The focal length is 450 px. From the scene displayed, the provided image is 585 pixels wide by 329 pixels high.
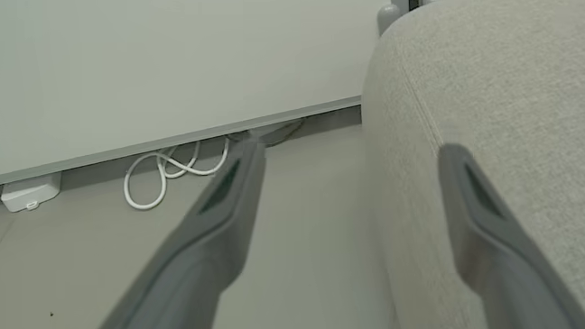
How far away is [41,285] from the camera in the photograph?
2.415 feet

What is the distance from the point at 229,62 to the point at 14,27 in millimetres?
310

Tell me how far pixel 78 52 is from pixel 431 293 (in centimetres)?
67.1

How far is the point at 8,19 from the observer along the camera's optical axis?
2.221 ft

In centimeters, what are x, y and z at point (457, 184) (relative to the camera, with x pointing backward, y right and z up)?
(-8.8, 3.4, -0.4)

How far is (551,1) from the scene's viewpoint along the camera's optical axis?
0.341 m

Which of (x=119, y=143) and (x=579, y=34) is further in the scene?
(x=119, y=143)

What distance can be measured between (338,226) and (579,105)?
0.477 meters

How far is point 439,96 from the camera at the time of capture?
1.001ft

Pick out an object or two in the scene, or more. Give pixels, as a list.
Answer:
- white cable (170, 167)

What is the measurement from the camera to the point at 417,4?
699 millimetres

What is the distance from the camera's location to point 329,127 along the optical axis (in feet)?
2.882

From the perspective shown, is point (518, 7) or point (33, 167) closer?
point (518, 7)

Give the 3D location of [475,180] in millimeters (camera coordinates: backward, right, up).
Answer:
(-88, 38, -4)

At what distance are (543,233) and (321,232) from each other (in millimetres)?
499

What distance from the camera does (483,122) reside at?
0.263m

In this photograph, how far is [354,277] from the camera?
0.612m
